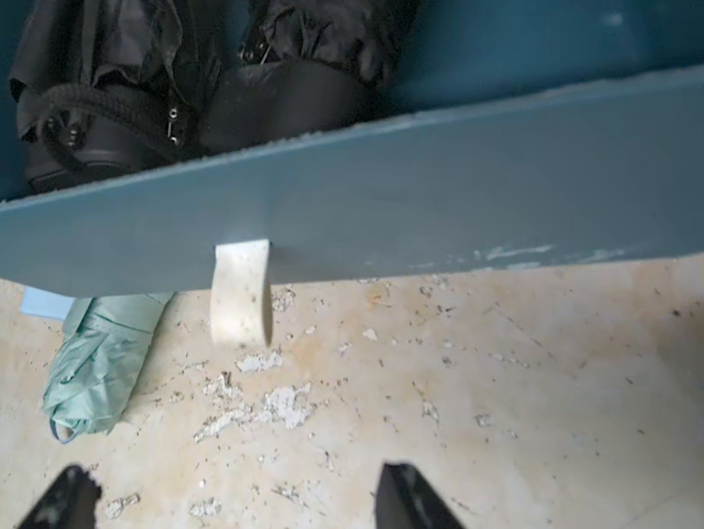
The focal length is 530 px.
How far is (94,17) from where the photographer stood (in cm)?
12.8

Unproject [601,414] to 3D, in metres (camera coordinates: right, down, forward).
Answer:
(0.098, 0.056, 0.263)

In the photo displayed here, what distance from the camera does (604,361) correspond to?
26.7 centimetres

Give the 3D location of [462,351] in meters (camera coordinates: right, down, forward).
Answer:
(0.049, 0.037, 0.283)

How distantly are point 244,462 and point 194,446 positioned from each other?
0.034 m

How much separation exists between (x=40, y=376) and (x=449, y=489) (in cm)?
28.2

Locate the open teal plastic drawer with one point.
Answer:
(382, 199)

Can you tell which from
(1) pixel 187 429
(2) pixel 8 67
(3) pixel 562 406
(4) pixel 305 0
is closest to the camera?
(4) pixel 305 0

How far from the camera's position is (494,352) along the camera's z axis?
0.915 feet

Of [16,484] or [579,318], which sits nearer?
[579,318]

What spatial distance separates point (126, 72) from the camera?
0.128 metres

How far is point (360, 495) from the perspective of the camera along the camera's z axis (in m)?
0.278

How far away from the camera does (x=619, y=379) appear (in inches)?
10.40

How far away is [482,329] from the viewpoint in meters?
0.283

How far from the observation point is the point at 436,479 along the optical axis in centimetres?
27.1

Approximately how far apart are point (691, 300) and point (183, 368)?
0.826ft

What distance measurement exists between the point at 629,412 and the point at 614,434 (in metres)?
0.011

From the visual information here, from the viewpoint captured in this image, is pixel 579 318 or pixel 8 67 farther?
pixel 579 318
